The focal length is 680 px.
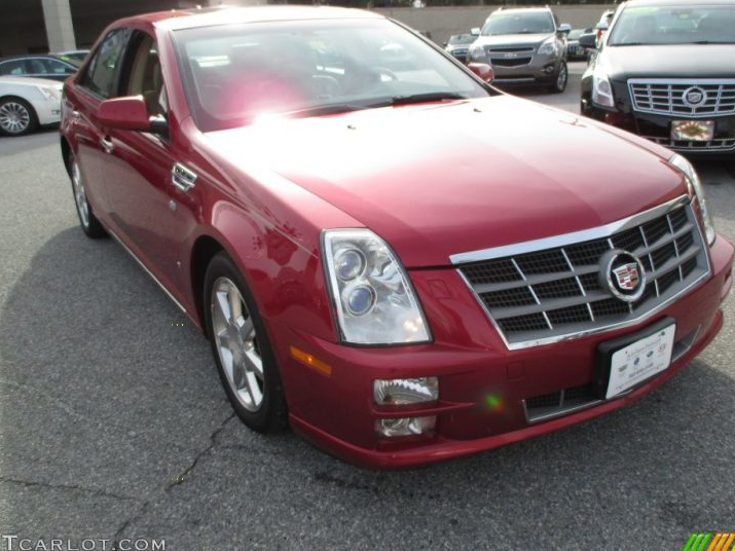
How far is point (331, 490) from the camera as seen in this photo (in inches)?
88.9

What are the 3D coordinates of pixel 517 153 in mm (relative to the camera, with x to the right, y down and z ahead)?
(552, -448, 2475)

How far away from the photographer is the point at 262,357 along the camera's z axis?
225cm

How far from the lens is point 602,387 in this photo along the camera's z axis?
204cm

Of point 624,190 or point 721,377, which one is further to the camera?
point 721,377

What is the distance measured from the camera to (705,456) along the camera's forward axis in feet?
7.55

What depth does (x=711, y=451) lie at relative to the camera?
7.62 feet

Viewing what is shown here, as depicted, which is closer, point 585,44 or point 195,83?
point 195,83

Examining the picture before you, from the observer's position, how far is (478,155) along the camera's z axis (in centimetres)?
247

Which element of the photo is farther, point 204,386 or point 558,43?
point 558,43

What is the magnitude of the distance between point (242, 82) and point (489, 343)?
70.3 inches

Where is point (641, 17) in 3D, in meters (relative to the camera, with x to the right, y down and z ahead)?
(2.88, -2.71, 7.04)

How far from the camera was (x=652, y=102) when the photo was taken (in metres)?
5.58

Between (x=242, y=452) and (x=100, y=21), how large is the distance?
42.2 meters

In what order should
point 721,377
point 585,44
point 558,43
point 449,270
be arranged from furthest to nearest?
point 558,43 > point 585,44 > point 721,377 > point 449,270

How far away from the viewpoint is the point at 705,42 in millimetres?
6366

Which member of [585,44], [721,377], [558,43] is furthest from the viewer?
[558,43]

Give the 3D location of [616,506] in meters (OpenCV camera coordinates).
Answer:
(0.78, 0.72, 2.11)

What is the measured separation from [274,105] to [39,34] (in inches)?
1588

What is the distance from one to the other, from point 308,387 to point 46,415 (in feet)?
4.53

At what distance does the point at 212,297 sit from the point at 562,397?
137 centimetres

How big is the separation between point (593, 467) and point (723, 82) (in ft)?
14.4

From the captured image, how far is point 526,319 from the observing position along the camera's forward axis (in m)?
1.95
